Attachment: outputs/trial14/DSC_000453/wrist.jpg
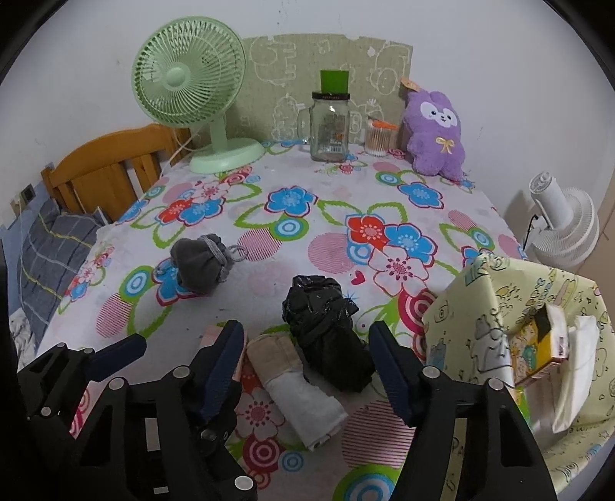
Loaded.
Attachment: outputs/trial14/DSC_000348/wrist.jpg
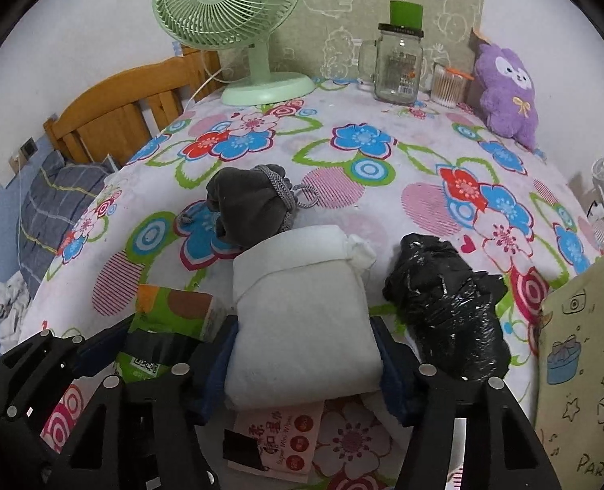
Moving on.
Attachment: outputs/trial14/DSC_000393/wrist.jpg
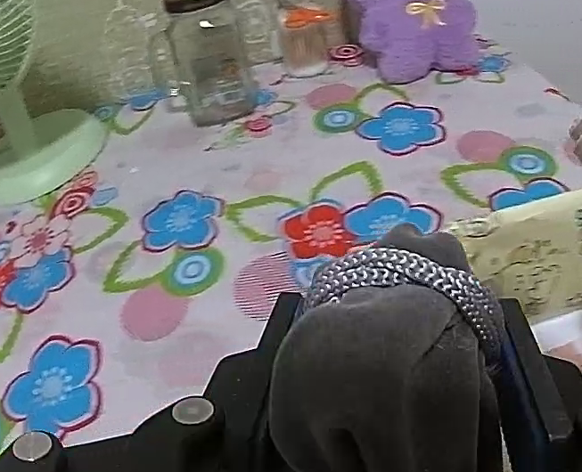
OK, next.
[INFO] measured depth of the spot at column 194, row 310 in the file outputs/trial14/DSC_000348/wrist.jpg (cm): 11.5
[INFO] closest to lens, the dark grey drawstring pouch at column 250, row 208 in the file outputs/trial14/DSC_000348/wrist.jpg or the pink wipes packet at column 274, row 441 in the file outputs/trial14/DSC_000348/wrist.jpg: pink wipes packet
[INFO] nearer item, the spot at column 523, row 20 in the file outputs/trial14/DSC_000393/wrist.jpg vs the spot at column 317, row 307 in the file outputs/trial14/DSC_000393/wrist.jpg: spot at column 317, row 307 in the file outputs/trial14/DSC_000393/wrist.jpg
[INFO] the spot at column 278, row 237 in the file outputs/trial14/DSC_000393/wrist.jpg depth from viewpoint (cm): 41.9
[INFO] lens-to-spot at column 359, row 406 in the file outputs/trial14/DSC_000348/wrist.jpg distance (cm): 10.3
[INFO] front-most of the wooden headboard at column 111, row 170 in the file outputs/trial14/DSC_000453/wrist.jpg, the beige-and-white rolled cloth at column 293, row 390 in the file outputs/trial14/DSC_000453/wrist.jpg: beige-and-white rolled cloth
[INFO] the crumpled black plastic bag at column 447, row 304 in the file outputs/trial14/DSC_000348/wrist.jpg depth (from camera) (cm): 10.2
